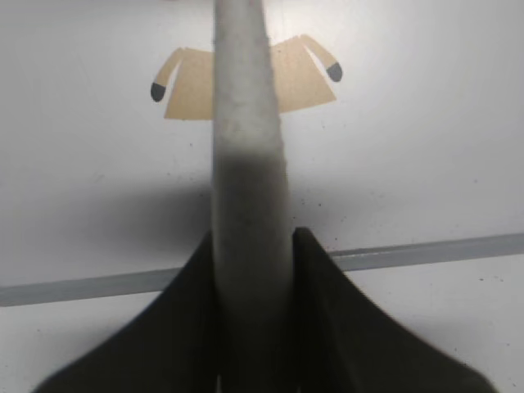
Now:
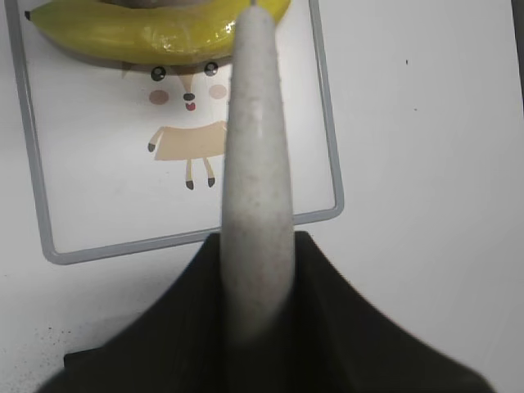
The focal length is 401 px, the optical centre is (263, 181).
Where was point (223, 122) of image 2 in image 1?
[307, 38]
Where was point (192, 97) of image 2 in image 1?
out of view
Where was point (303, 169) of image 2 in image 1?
[488, 147]
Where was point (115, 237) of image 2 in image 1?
[93, 268]
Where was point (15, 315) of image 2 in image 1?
out of view
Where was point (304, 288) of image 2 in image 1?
on the gripper
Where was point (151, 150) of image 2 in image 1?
[157, 97]
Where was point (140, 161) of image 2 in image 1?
[135, 122]
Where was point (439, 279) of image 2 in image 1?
out of view
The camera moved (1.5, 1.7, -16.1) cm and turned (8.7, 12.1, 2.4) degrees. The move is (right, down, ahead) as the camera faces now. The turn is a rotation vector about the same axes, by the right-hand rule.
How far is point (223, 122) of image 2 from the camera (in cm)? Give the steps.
In image 1: (307, 38)
Lens distortion: small
With the camera's turn undone = (307, 38) rotated by (-8.7, -12.1, -2.4) degrees = (217, 104)
Parallax in y = 104 - 122 = -18 px
Pixels from centre = 104 - 181 = -77 px
Depth = (focal length * move down - pixels from centre * move ahead) / parallax = (401 * 1.7 - (-77) * (-16.1)) / (-18) = (681.7 - 1239.7) / (-18) = -558 / (-18) = 31.0 cm
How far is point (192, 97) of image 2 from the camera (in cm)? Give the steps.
In image 1: out of view, so can't triangulate
Depth by eye: about 29.8 cm
